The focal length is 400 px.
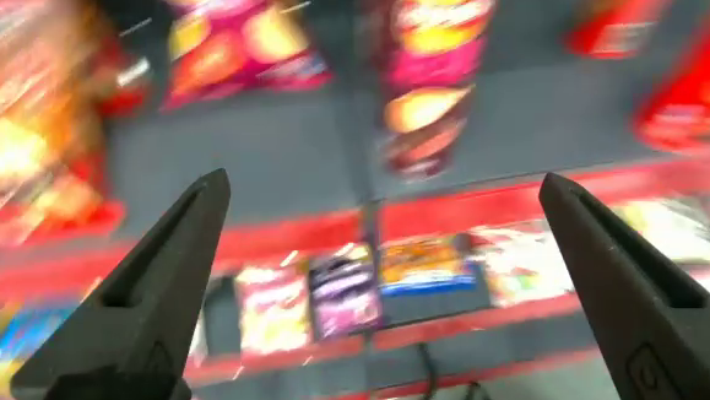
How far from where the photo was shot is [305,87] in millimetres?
423

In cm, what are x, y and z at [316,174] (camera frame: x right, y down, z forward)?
(-3.3, -2.2, 35.3)

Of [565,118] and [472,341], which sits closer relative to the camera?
[565,118]

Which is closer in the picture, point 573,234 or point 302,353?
point 573,234

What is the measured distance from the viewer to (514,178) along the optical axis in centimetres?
34.2

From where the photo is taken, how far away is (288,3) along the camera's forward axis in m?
0.40

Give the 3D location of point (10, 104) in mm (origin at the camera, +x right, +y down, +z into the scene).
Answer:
(-275, -76, 319)

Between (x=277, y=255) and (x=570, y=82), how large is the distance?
341 mm

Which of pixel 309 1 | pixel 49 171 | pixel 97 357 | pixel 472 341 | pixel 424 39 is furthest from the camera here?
pixel 472 341

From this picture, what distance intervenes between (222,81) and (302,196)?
166 millimetres

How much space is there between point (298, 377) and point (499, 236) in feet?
2.09

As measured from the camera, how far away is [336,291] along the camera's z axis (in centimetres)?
71.4

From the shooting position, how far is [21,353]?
2.152 ft

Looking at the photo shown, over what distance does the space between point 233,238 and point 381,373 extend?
0.84 metres

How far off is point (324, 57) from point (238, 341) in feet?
1.64

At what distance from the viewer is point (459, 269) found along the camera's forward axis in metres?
0.71

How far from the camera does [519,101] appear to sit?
15.59 inches

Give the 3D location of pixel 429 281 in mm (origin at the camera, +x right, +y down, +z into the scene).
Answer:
(132, 145, 702)

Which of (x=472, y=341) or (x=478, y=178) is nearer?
(x=478, y=178)

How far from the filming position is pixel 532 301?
708mm

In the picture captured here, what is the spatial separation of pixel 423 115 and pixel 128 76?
0.33 meters

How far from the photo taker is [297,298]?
0.70 metres

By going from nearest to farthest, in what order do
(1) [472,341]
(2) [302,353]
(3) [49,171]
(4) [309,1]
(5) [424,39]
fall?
(5) [424,39], (3) [49,171], (4) [309,1], (2) [302,353], (1) [472,341]
